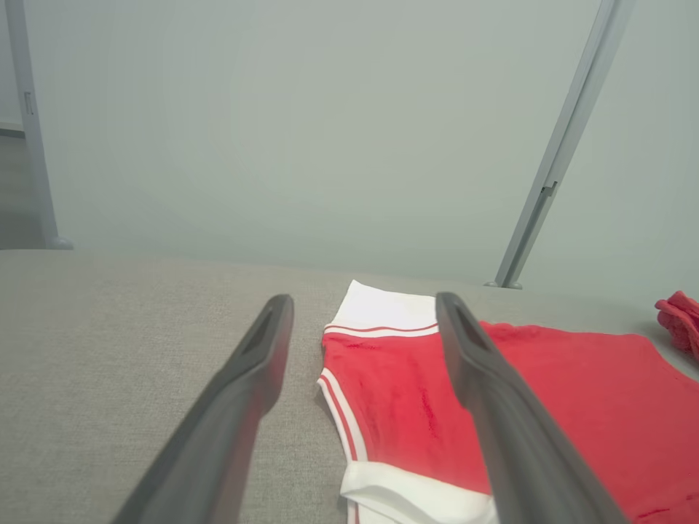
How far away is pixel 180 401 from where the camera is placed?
24.8 cm

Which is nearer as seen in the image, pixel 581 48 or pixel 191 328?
pixel 191 328

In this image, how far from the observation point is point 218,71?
0.593 meters

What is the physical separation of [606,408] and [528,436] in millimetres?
332

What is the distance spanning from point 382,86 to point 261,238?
1.191 feet

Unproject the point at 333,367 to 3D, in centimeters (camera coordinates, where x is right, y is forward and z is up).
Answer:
(-1.2, 28.2, -8.4)

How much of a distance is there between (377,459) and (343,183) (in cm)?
55.5

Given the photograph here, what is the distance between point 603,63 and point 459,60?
303 millimetres

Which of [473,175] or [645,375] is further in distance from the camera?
[473,175]

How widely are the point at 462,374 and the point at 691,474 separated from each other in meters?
0.322

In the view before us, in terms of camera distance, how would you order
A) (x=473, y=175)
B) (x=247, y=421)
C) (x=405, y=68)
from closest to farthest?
(x=247, y=421), (x=405, y=68), (x=473, y=175)

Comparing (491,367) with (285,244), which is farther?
(285,244)

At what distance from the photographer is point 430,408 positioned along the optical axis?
0.260 metres

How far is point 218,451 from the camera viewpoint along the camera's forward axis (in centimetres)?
6.1

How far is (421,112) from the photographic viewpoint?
2.176ft

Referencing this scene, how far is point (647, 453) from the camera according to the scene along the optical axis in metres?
0.256

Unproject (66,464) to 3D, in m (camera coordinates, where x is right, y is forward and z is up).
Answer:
(-0.161, 0.199, -0.115)

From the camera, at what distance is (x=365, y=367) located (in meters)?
0.289

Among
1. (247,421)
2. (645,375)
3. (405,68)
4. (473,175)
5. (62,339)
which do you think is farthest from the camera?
(473,175)

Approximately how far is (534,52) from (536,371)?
60.8 centimetres

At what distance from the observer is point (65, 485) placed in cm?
18.9

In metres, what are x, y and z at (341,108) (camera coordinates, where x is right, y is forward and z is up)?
(-0.012, 0.642, 0.271)

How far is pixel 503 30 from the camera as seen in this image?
62.3 cm
